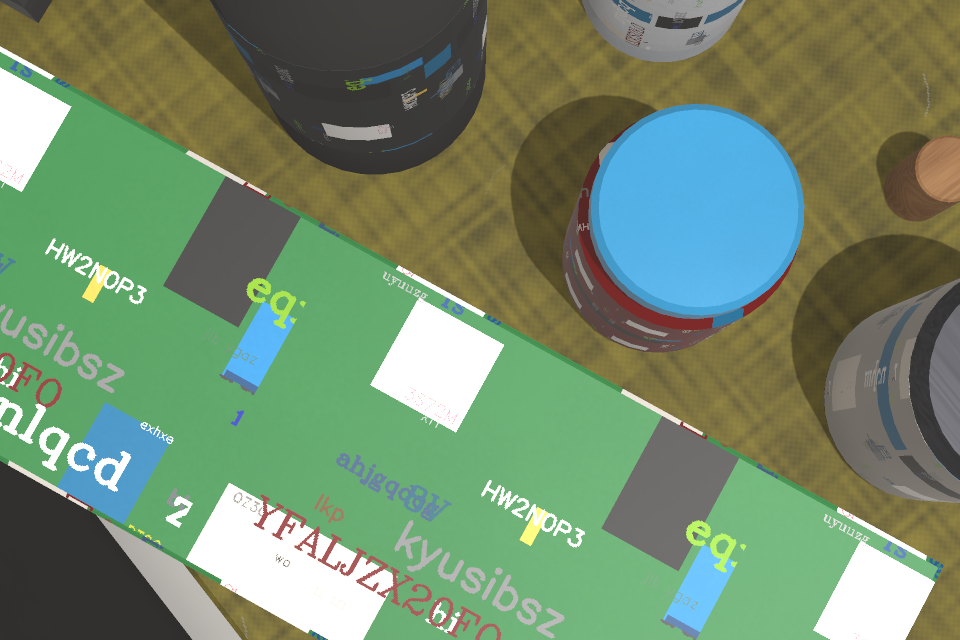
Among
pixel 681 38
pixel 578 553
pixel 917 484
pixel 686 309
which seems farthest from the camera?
pixel 681 38

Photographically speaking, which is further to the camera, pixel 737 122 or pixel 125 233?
pixel 737 122

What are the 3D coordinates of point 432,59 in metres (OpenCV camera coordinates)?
(-0.013, -0.069, 0.451)

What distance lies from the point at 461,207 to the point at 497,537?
334mm

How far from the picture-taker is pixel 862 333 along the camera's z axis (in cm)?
54.2

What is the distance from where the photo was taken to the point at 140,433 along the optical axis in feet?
0.83

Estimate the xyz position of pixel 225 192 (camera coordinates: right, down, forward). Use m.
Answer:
(-0.038, -0.019, 0.256)

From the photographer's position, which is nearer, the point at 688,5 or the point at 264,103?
the point at 688,5

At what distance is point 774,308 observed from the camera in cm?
57.5

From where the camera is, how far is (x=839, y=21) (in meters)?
0.58

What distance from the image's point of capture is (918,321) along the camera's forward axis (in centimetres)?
46.4

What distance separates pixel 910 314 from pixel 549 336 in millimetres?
134

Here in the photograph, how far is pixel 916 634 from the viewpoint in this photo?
56.6 cm

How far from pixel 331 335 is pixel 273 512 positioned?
0.03 meters

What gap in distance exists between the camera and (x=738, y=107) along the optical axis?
582 mm

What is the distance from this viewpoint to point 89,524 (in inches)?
52.89

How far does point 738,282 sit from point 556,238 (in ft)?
0.41
